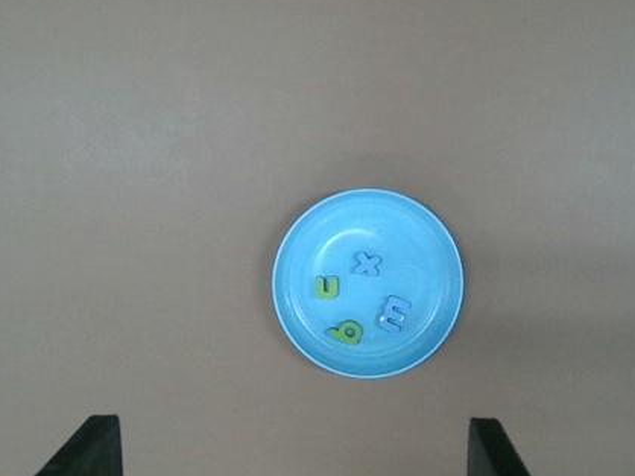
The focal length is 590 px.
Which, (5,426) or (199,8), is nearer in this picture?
(199,8)

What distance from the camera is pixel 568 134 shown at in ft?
2.056

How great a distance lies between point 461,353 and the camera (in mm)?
647

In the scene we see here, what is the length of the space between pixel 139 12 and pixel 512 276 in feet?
1.613

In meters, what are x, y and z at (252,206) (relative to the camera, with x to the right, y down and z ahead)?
(-0.069, -0.035, 0.638)

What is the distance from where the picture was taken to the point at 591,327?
0.643 meters

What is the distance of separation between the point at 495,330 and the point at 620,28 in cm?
35.3

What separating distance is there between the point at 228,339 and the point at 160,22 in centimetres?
34.9

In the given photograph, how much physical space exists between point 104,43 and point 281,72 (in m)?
0.192

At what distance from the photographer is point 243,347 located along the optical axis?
65.1 centimetres

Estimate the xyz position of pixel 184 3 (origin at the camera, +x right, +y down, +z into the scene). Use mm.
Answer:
(-141, -249, 623)

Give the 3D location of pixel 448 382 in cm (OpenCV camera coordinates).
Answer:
(14.5, 15.9, 65.0)

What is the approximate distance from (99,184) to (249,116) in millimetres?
179

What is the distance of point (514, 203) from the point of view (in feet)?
2.078

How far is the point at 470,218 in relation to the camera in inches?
25.02

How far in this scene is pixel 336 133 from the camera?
63.1 cm

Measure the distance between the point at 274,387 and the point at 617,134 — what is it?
18.30 inches

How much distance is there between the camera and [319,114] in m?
0.629

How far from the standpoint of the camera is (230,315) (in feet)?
2.127
